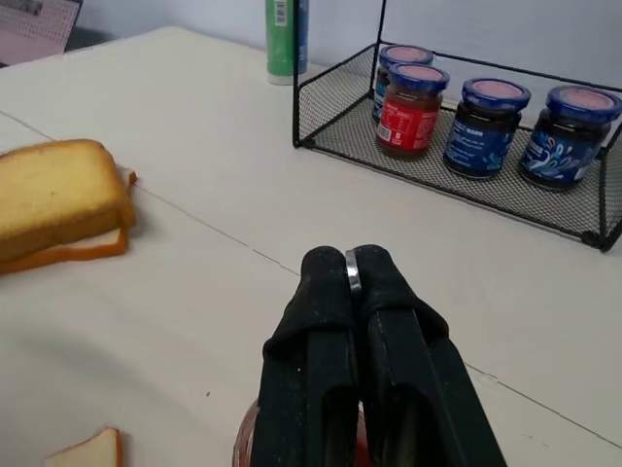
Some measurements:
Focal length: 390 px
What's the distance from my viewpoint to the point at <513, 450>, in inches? 7.6
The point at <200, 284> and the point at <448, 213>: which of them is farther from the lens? point at <448, 213>
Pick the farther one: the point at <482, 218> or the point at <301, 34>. point at <301, 34>
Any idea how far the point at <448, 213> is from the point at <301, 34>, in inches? 12.8
